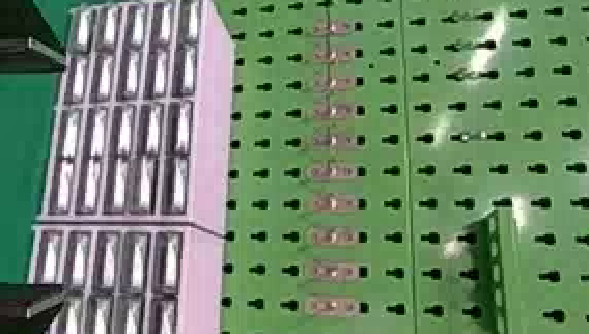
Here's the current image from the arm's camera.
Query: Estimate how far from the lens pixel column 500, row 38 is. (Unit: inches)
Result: I'd estimate 28.2 inches.
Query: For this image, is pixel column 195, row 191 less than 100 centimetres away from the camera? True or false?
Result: true
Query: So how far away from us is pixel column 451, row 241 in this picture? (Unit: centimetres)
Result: Somewhere near 64.6 centimetres.
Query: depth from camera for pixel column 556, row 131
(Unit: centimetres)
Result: Roughly 66.8 centimetres.
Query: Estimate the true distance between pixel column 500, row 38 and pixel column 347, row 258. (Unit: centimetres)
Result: I'd say 41.3 centimetres.
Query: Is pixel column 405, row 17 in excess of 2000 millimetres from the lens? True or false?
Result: false
